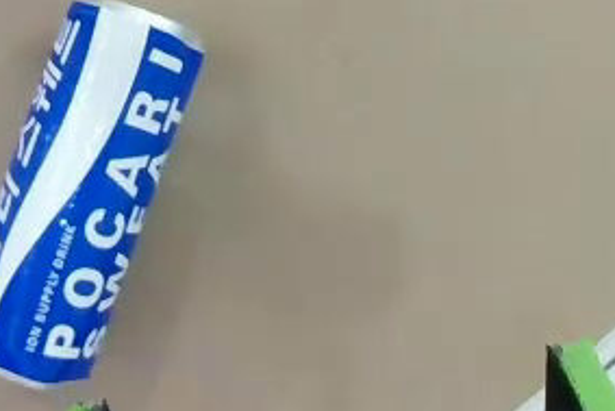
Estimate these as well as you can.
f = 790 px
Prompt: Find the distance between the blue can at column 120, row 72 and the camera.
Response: 255 mm.

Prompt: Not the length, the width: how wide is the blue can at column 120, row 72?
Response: 50 mm.

